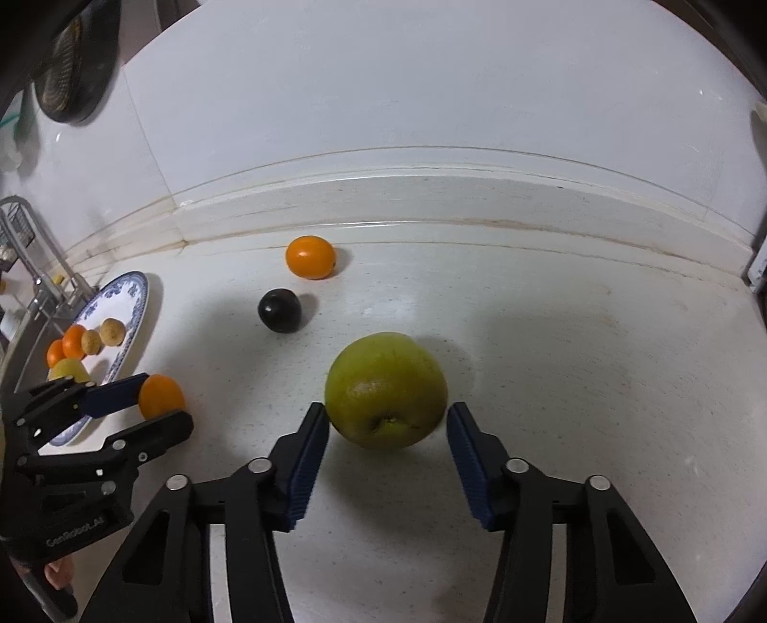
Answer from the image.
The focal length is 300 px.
the little orange fruit at (310,256) / the small dark fruit at (281,305) distance	43 millimetres
farther from lens, the green fruit at (384,388) or the little orange fruit at (310,256)	The little orange fruit
width (the green fruit at (384,388))	45 millimetres
the small dark fruit at (281,305) depth estimate	162 millimetres
